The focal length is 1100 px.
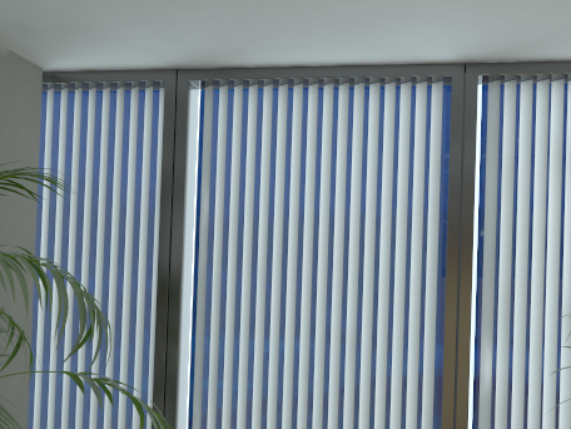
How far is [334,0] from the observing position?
4772 mm

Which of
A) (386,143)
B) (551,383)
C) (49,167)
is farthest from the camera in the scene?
(49,167)

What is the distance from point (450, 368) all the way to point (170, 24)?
6.84ft

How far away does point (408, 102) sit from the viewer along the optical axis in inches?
225

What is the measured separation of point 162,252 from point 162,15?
1310 millimetres

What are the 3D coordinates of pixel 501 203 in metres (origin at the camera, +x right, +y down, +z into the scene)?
(1.09, -0.06, 5.53)

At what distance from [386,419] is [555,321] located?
995mm

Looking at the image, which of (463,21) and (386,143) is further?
(386,143)

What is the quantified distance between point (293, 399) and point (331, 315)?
48cm

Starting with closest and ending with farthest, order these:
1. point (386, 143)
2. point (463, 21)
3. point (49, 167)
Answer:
point (463, 21) → point (386, 143) → point (49, 167)

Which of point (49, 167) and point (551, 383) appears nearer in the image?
point (551, 383)

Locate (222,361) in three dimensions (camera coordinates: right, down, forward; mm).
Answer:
(-334, 778, 5849)

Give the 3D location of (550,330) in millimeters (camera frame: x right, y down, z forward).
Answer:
(1310, 568, 5356)

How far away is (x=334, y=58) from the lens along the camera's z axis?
5622mm

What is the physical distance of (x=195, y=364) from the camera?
19.2 feet

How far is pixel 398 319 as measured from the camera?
219 inches

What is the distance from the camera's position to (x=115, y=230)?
19.9ft

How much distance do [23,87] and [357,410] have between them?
2388 mm

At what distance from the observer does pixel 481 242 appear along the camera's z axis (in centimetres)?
556

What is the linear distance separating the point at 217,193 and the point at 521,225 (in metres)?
1.62

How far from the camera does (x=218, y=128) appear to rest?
6016 millimetres

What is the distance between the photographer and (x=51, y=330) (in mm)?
6112

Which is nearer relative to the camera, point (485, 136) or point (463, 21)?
point (463, 21)
